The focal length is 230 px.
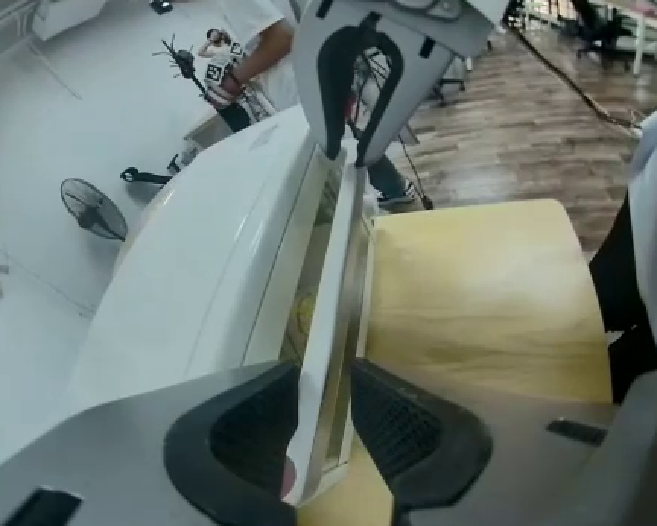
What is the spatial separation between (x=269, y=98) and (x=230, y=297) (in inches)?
128.38

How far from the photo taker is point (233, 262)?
13.5 cm

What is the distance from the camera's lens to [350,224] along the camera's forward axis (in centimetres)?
13.9

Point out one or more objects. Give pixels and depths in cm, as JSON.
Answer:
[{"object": "bar", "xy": [336, 275], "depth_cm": 12.5}]

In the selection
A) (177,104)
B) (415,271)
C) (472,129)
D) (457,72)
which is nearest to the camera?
(415,271)

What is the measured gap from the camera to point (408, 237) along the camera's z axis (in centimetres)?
41.3

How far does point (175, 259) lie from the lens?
6.68 inches

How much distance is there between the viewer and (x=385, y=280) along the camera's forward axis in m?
0.39

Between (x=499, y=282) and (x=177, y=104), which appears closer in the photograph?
(x=499, y=282)

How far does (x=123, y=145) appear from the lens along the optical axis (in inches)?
74.34

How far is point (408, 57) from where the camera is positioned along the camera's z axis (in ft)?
0.32

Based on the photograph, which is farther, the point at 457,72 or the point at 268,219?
the point at 457,72

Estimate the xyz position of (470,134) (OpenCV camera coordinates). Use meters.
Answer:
(1.046, -0.922, 1.381)

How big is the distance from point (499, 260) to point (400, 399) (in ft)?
1.17

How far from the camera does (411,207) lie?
1315 millimetres

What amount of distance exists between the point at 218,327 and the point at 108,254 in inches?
111.13

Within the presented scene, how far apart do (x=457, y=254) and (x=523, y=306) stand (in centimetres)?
13.2

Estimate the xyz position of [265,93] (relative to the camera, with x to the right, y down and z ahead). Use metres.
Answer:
(-0.785, -2.142, 2.404)
